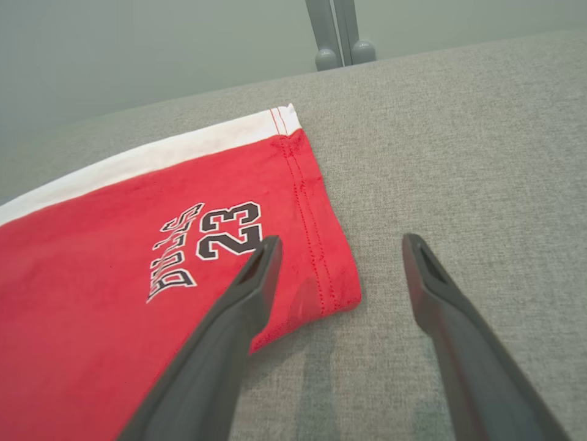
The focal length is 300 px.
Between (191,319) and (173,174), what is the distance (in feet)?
0.34

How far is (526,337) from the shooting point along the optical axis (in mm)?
114

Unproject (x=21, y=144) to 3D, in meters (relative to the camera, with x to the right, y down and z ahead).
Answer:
(-0.311, -0.087, 0.371)

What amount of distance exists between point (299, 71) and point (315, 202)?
490 mm

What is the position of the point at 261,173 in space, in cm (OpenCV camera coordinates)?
(-1.9, -2.9, 19.0)

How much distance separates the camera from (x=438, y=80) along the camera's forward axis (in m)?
0.22

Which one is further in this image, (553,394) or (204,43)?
(204,43)

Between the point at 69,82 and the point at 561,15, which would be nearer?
the point at 561,15

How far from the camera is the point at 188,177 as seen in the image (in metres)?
0.20

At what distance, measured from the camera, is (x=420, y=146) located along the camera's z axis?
18.4cm

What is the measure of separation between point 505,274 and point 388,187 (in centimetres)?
7.5

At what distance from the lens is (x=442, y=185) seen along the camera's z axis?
0.16 metres

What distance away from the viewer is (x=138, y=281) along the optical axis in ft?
0.53

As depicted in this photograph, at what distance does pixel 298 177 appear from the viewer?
182 mm

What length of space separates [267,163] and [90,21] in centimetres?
56.8

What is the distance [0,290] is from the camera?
0.568 ft

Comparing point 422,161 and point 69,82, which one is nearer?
point 422,161

